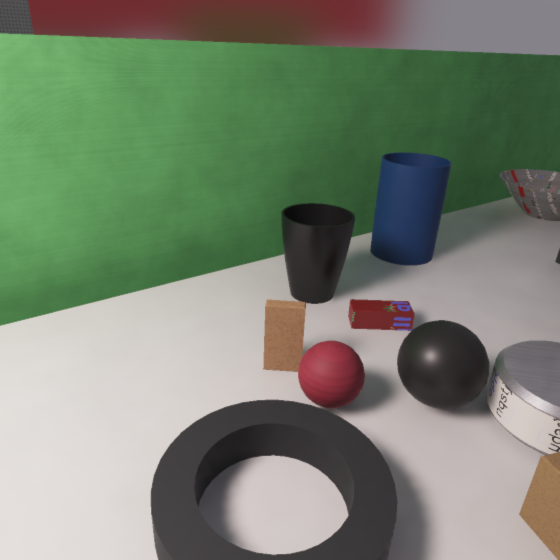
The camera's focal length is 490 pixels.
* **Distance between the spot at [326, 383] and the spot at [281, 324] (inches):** 2.2 inches
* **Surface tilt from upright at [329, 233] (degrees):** 4°
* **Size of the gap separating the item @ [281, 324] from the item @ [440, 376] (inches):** 2.5 inches
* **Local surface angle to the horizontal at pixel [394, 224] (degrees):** 90°
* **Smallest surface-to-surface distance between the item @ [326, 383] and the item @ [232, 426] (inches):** 0.6 inches
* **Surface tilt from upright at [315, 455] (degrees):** 0°
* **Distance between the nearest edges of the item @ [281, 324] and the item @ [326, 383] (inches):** 0.5 inches
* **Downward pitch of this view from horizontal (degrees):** 26°
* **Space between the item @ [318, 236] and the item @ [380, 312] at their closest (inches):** 1.0 inches
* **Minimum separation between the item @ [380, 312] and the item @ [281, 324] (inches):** 2.7 inches
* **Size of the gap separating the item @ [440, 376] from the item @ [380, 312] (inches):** 2.3 inches
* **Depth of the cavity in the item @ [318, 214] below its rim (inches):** 2.9 inches
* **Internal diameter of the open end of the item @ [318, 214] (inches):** 2.4 inches
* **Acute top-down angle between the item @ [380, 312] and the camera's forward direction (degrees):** 89°
